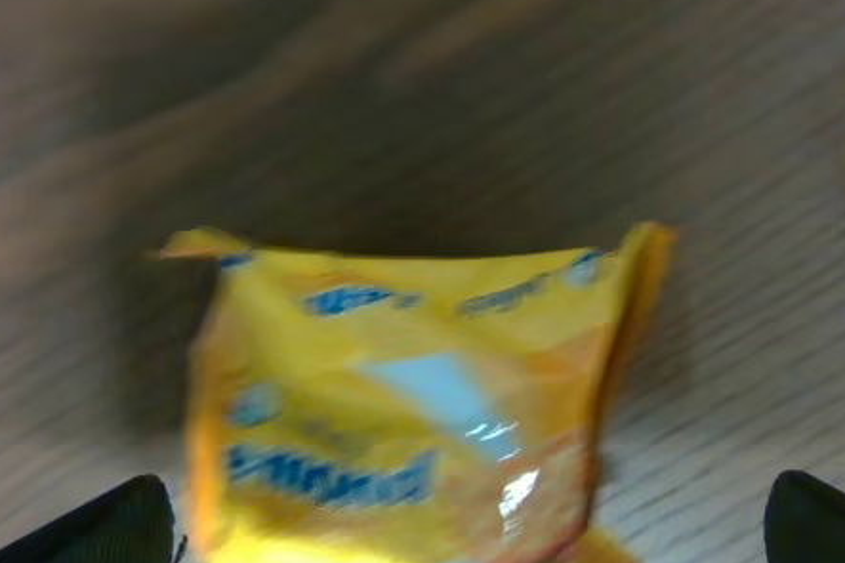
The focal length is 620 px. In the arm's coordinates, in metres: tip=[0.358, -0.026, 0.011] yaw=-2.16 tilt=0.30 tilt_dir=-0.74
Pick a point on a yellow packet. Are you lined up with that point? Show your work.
Yellow packet: at (403, 376)
Where the gripper would land: (458, 524)
Gap right in the picture: about -0.008 m
Gap up in the picture: about 0.026 m
Picture right, in the arm's axes = (cos(yaw), sin(yaw)) = (cos(-2.16), sin(-2.16)) = (-0.556, -0.831)
Picture up, in the arm's axes = (-sin(yaw), cos(yaw)) = (0.831, -0.556)
Move = gap right * picture right + gap up * picture up = -0.008 * (-0.556, -0.831) + 0.026 * (0.831, -0.556) = (0.026, -0.008) m
Target = tip + move = (0.358, -0.026) + (0.026, -0.008) = (0.384, -0.034) m
Length of the move = sqrt(0.026^2 + (-0.008)^2) = 0.027 m
Lined up (within 0.02 m)? 0.027 >= 0.02, so no
